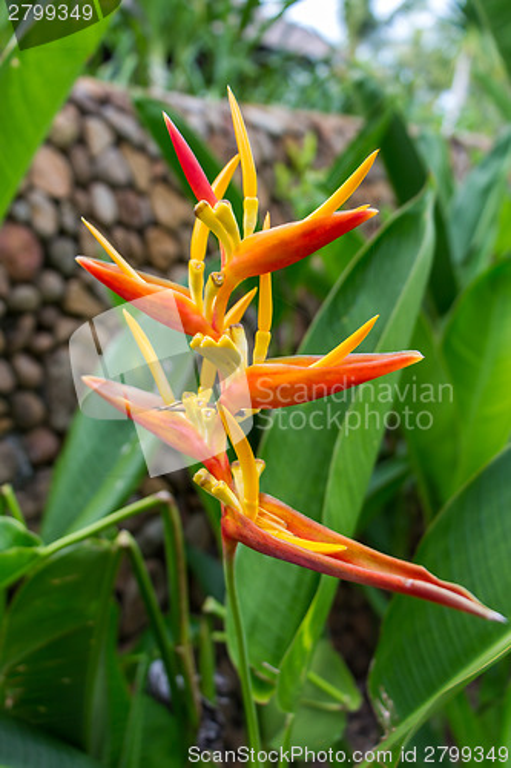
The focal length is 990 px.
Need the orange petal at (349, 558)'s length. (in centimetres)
11.6 cm
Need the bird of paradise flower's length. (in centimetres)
19.4 cm
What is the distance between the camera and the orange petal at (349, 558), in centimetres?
39.4 cm
